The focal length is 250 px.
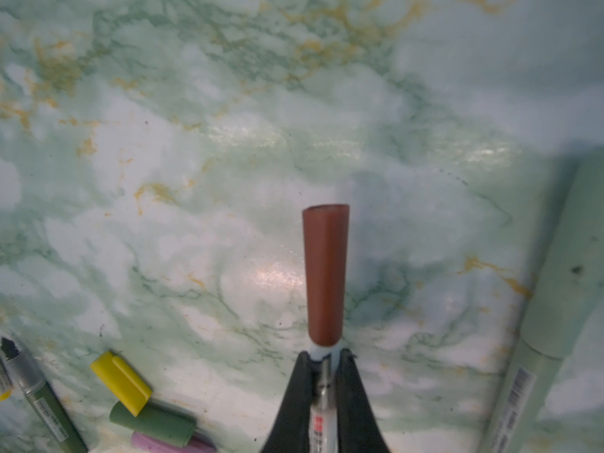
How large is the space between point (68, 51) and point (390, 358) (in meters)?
0.173

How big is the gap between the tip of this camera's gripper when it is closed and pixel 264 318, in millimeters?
35

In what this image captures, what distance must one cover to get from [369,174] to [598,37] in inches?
2.46

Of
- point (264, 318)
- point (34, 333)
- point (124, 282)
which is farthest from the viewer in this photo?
point (34, 333)

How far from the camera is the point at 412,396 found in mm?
110

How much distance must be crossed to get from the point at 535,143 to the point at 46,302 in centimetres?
25.9

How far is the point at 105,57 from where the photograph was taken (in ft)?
0.325

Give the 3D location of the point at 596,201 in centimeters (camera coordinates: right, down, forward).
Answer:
(7.5, -0.6, 5.9)

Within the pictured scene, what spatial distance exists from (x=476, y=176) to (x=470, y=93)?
22 millimetres

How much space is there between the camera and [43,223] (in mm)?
146

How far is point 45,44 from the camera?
106 mm

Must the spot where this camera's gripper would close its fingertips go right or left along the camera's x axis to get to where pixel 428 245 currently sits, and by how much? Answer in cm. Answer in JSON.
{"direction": "right", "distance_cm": 3.8}

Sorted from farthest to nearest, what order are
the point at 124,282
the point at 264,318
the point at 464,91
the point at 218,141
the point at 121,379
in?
the point at 121,379, the point at 124,282, the point at 264,318, the point at 218,141, the point at 464,91

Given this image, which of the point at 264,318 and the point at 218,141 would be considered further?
the point at 264,318

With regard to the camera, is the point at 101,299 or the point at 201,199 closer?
the point at 201,199

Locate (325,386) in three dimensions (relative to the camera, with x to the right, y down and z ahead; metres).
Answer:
(0.008, 0.048, 0.081)

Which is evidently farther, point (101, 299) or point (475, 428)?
point (101, 299)

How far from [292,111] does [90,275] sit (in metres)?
0.145

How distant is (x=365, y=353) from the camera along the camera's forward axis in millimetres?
109

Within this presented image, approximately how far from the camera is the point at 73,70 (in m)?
0.106

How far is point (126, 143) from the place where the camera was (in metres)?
0.110

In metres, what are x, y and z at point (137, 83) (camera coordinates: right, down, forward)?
(-0.061, -0.050, 0.098)

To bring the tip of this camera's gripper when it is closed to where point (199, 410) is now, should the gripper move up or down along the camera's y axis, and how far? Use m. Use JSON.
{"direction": "down", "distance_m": 0.059}

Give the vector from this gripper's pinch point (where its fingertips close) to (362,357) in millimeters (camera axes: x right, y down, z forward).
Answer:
(21, 6, 15)

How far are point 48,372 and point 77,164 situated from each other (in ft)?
0.584

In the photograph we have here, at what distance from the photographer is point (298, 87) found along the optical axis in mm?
81

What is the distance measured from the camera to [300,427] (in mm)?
61
